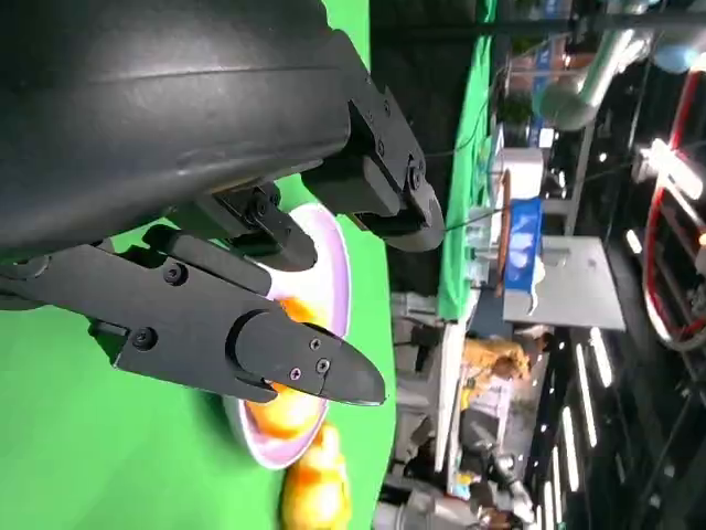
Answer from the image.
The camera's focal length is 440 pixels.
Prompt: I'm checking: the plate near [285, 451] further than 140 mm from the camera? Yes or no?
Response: Yes

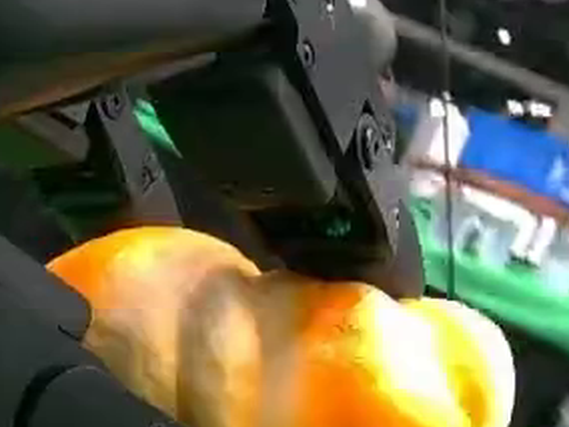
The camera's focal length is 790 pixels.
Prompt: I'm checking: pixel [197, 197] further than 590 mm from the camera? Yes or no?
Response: Yes

